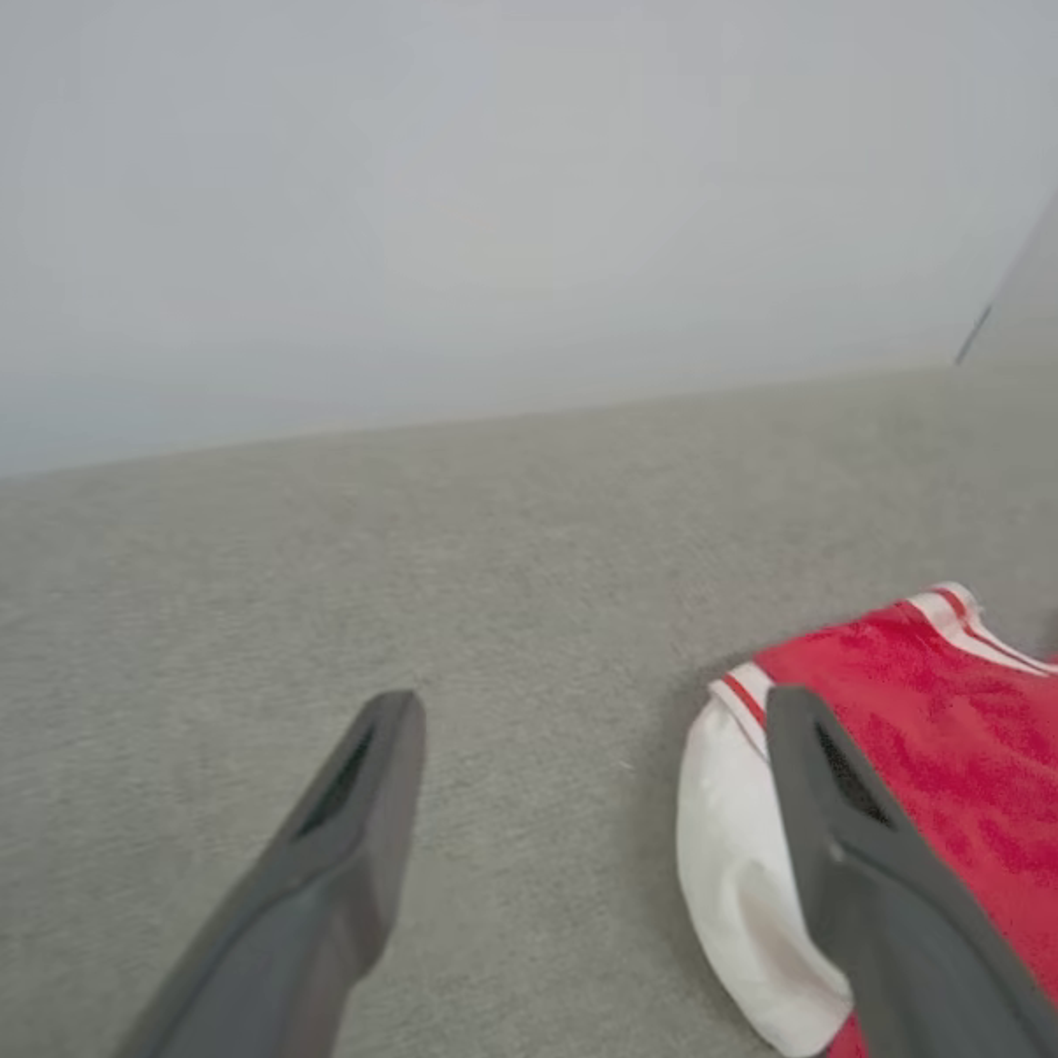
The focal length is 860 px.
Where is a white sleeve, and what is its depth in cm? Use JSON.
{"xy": [785, 983], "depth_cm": 21.6}
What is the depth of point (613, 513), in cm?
35.1
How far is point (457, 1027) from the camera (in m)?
0.223
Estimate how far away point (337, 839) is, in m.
0.079
